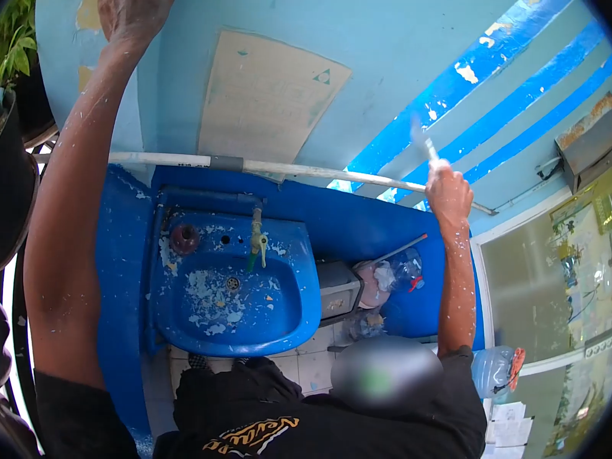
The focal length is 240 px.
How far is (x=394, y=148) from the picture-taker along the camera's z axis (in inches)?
21.54

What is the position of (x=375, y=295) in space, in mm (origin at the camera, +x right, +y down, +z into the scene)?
(445, 417, 1408)

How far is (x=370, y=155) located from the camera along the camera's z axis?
0.637 m

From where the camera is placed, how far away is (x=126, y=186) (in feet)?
1.301

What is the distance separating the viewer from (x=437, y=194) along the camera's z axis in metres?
0.348

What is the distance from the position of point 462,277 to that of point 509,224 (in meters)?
0.983

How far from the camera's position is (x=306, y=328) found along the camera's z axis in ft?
2.454

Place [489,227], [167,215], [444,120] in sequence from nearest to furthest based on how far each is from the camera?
[444,120]
[167,215]
[489,227]

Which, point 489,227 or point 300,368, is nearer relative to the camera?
point 489,227

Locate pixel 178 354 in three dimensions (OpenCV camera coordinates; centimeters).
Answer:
(-77.4, 78.2, 114.8)

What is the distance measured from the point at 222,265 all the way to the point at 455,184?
0.765m

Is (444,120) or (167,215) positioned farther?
(167,215)

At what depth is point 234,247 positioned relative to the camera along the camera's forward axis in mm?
736

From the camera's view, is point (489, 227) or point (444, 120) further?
point (489, 227)

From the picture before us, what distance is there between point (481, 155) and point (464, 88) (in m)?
0.305

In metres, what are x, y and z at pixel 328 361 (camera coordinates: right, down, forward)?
(0.174, 0.995, 1.573)

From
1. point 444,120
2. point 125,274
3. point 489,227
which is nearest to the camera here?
point 125,274

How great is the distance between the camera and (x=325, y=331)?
1653 mm

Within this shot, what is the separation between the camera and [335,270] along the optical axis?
114.9 centimetres

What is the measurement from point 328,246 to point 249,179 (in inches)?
32.59

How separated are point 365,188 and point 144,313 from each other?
70.6cm

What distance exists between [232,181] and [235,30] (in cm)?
41.0

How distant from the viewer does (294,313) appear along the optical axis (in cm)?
79.0
